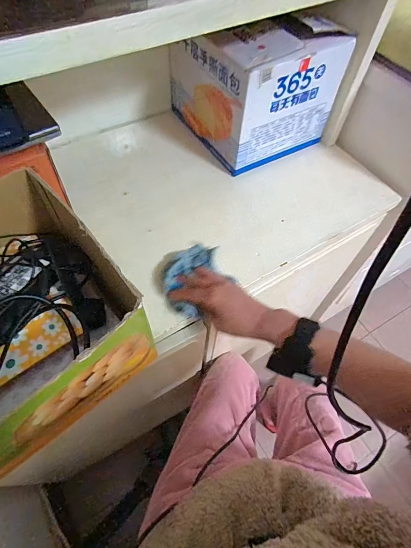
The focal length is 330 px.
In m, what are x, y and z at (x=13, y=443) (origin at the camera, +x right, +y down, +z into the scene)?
(-0.178, 0.157, 0.303)

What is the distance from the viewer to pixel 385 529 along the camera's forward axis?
0.218 m

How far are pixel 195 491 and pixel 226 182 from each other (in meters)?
0.502

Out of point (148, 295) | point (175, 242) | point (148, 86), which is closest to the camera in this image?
point (148, 295)

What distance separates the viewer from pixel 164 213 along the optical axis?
1.929 feet

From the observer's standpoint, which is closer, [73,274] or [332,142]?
[73,274]

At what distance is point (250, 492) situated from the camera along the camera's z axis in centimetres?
37.1

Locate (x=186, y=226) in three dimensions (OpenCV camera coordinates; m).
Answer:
(-0.034, -0.083, 0.577)

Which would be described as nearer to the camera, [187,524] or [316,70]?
[187,524]

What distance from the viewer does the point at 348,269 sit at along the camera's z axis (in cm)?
82.1

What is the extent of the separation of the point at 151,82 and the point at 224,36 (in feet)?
0.873

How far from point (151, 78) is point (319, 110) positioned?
35.3cm

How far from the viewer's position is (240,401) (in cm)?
62.4

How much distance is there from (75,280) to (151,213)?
23.2cm

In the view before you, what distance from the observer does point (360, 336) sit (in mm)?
1252

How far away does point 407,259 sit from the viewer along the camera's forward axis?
4.143 ft

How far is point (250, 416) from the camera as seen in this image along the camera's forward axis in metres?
0.642

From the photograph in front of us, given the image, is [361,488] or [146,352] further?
[361,488]

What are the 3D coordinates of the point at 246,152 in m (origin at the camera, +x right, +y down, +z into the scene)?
(0.076, -0.222, 0.600)

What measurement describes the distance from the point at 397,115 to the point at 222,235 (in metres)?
0.377

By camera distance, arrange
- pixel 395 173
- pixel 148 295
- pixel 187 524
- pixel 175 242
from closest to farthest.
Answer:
pixel 187 524 < pixel 148 295 < pixel 175 242 < pixel 395 173

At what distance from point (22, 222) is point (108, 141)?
336 mm

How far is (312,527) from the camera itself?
24.7 centimetres
